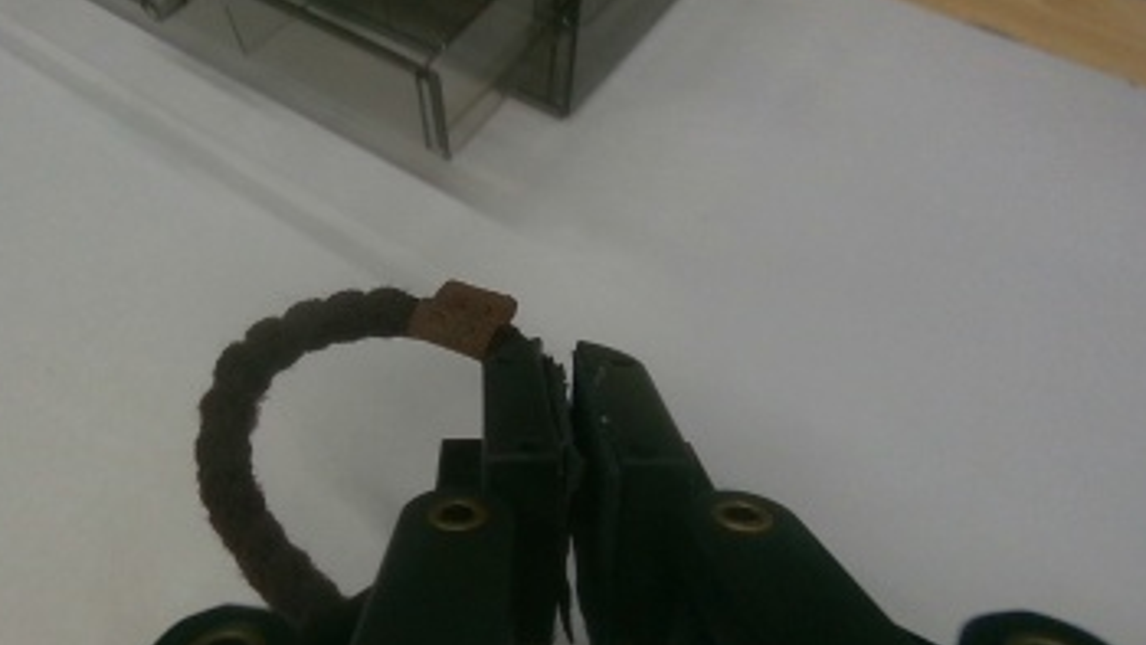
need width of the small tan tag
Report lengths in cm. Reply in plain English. Maybe 1.2 centimetres.
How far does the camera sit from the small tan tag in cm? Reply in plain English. Roughly 9.9 centimetres.
